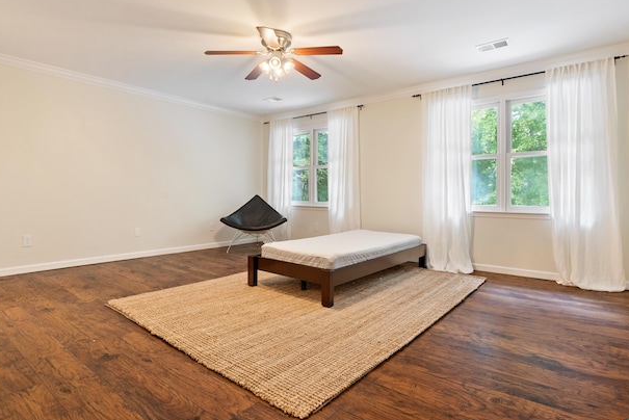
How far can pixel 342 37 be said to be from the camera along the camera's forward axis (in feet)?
10.4

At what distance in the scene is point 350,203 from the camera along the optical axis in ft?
17.2

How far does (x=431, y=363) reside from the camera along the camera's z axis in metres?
1.88

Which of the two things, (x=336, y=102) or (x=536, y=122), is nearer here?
(x=536, y=122)

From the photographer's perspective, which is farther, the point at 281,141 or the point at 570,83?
the point at 281,141

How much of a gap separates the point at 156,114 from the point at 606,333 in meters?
5.67

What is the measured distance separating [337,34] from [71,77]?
341 centimetres

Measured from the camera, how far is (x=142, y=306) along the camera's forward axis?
9.05 feet

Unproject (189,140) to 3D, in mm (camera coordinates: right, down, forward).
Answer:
(-2047, -1137, 5463)

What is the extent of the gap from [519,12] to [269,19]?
2064 millimetres

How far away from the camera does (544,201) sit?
3.79 meters

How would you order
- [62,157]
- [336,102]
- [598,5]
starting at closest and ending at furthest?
[598,5] < [62,157] < [336,102]

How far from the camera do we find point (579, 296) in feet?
10.2

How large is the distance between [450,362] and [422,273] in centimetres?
216

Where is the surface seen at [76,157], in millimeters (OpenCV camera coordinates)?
(-3044, -673, 4273)

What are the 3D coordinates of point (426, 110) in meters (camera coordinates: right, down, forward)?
(1.51, -1.34, 4.45)

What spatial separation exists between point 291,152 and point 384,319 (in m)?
4.14

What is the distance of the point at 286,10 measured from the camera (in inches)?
106

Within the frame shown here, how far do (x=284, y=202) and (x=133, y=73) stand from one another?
306cm

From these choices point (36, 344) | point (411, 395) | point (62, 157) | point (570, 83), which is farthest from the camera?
point (62, 157)

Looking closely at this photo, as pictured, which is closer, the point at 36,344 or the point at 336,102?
the point at 36,344

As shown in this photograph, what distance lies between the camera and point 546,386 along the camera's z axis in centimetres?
164

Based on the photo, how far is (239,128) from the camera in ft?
20.4
